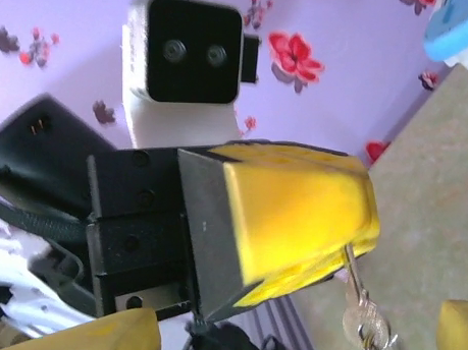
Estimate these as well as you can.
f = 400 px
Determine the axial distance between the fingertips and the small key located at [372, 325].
around 10 millimetres
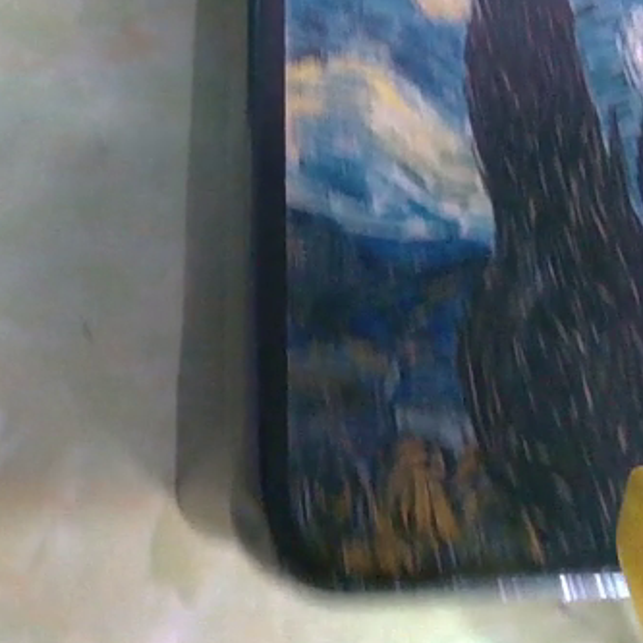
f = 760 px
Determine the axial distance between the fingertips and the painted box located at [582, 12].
around 76 millimetres
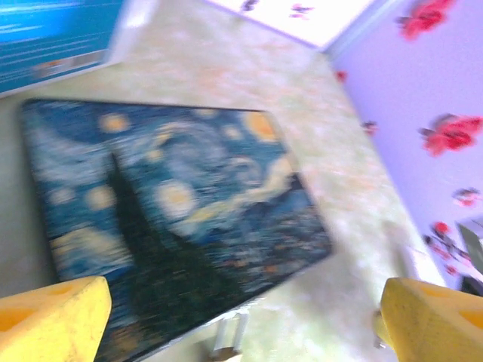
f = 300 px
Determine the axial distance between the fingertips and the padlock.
around 81 millimetres
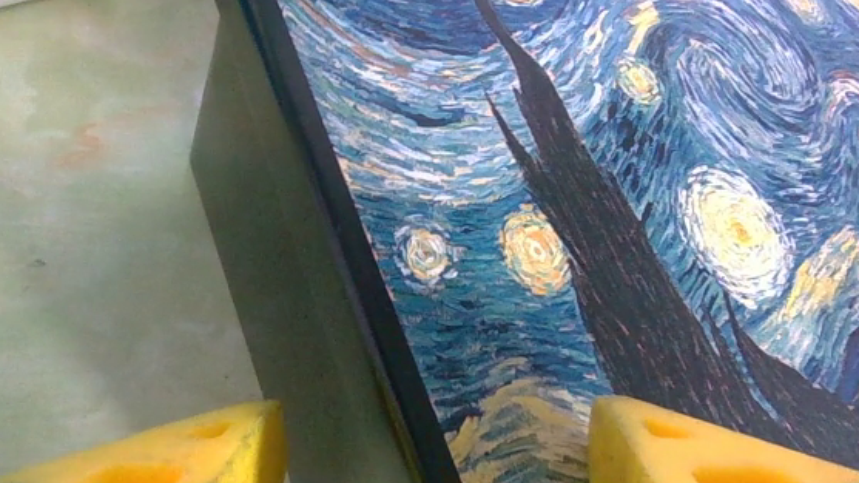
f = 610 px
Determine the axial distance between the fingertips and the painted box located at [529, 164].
around 30 millimetres
